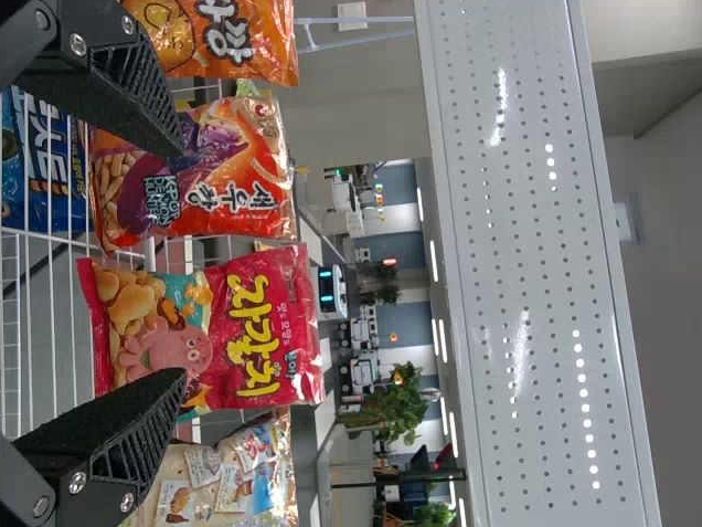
Query: Camera distance of the pink bag located at column 257, row 328? Use cm.
Result: 43.6
Query: Report the depth value at the perforated white panel located at column 529, row 263. Use cm.
Result: 47.2
Query: What distance is the surface at column 247, row 392 from the camera at? Use cm.
Result: 43.3
Query: What distance is the surface at column 496, row 141 from the camera at? Use cm.
Result: 48.6
Query: How far away does the surface at column 560, row 83 sit from the point where this was shot? Use cm.
Result: 48.6
Query: What's the distance to the surface at column 573, row 489 from the camera position? Use cm.
Result: 44.1
